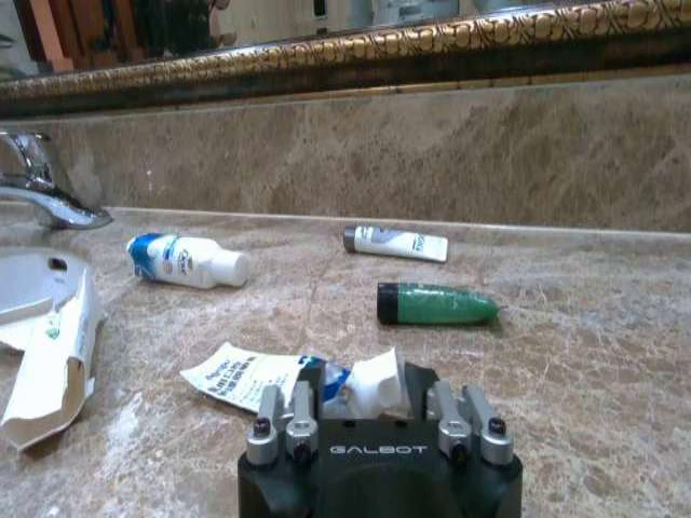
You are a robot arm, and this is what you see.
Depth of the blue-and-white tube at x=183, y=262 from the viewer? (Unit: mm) about 366 mm
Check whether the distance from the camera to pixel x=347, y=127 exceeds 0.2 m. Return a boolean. true
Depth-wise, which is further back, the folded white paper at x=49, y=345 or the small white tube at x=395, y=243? the small white tube
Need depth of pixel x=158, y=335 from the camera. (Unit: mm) about 314 mm
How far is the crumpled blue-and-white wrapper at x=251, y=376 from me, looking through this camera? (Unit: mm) about 256 mm
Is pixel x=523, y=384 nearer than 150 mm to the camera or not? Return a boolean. false
